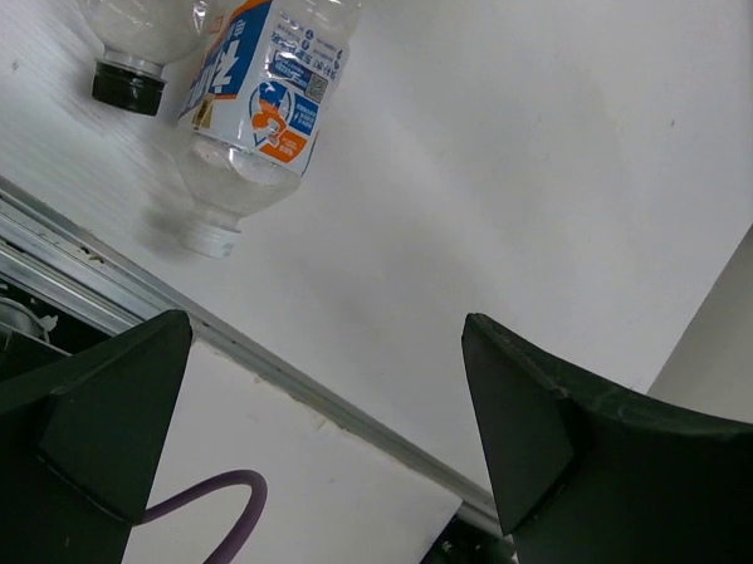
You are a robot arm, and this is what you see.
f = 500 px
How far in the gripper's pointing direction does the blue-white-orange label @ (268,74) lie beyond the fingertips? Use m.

0.135 m

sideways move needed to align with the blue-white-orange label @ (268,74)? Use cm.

3.0 cm to the left

